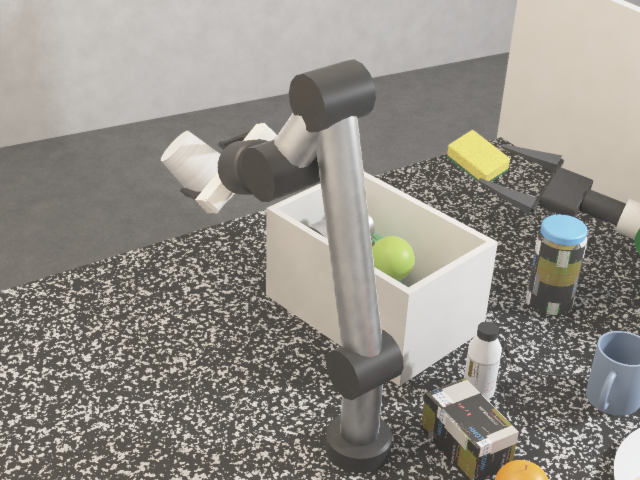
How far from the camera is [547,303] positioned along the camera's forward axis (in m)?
1.622

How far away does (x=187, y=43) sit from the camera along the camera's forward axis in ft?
11.363

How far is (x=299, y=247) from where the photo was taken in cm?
154.0

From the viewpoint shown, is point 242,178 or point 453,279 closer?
point 242,178

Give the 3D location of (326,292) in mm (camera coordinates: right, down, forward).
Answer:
(10, 80, 1532)

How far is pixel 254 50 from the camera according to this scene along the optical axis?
3601 mm

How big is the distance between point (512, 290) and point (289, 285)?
0.388 m

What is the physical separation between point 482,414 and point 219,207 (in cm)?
44.8

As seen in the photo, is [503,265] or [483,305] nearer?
[483,305]

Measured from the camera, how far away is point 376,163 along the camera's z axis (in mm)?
3337

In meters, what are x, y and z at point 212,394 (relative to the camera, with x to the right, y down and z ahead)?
(-0.157, 0.225, 1.455)

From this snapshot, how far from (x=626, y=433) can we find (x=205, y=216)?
1.823 meters

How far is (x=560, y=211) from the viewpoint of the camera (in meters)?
1.669

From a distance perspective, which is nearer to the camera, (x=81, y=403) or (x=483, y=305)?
(x=81, y=403)

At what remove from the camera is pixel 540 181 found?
200.7 cm

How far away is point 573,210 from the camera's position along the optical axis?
5.430 feet

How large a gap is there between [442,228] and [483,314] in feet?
0.496

